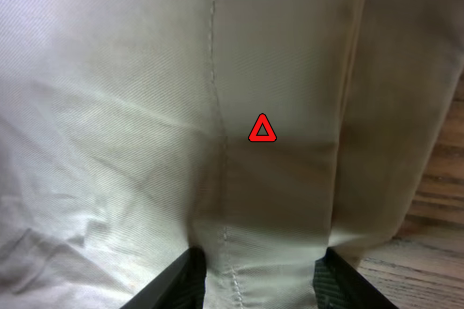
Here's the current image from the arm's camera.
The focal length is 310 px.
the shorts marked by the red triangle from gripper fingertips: 4.6 centimeters.
